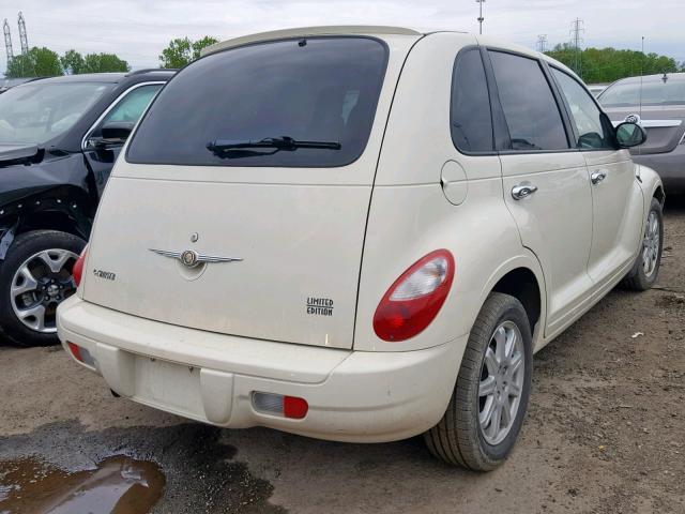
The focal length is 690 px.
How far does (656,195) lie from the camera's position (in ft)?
17.2

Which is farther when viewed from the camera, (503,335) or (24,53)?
(24,53)

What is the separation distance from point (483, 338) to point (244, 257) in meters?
0.94

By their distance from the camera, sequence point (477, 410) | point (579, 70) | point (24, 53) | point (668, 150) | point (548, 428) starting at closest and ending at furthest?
point (477, 410)
point (548, 428)
point (668, 150)
point (579, 70)
point (24, 53)

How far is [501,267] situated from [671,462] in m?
1.15

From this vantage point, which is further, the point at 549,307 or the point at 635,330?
the point at 635,330

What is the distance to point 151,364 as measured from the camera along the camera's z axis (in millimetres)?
2627

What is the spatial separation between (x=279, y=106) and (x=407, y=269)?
88 cm

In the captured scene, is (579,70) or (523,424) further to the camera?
(579,70)

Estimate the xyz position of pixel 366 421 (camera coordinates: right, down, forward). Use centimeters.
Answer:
(8, 55, 231)

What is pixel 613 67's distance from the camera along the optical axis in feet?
140

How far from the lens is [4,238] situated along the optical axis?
4270 millimetres

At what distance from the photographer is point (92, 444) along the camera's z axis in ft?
10.6

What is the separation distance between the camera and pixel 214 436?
10.7 feet

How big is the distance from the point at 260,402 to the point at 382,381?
1.48 feet

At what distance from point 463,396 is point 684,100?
6936 millimetres

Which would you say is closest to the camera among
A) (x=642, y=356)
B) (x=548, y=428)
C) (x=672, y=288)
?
(x=548, y=428)

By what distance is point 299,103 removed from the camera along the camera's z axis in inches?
106

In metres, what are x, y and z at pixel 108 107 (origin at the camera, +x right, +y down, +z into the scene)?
(-1.69, -1.08, 4.97)

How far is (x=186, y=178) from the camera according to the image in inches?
108

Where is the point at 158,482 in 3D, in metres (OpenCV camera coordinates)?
(-0.77, 0.95, 2.89)

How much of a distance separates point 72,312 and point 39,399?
111cm

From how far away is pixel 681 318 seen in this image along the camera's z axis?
4.65 metres
